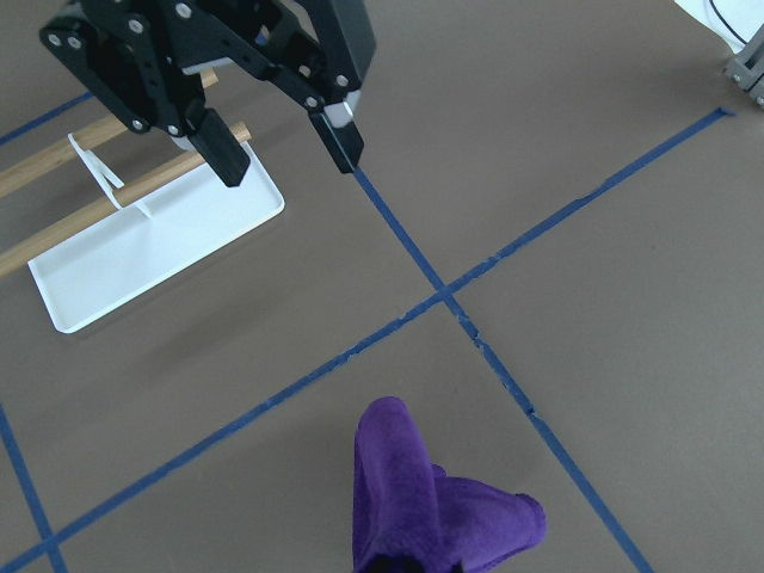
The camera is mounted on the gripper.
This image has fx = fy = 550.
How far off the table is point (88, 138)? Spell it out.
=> One hundred five millimetres.
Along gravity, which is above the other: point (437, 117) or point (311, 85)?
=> Point (311, 85).
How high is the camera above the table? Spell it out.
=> Four hundred ninety millimetres.
